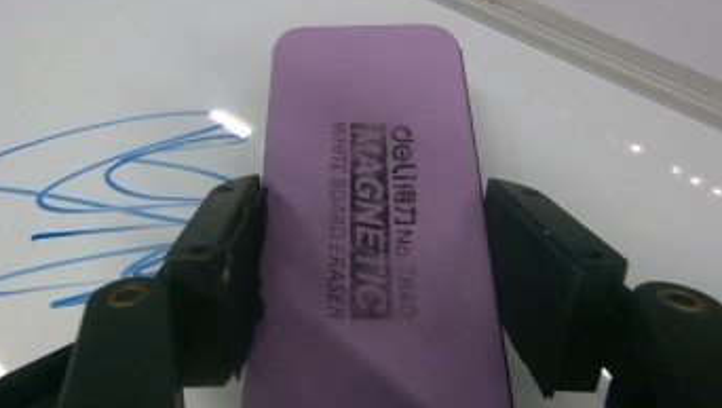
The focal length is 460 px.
By how much does the camera's distance to the blue scribble at (91, 199) exceed its distance to the purple whiteboard eraser at (376, 231)?
approx. 1.6 in
At what distance from the camera does point (176, 47) appear?
approx. 6.1 in
Which sits further from the lens, point (374, 235) or point (72, 53)?
point (72, 53)
From where the camera stands, is point (258, 220) or point (701, 127) closer?
point (258, 220)
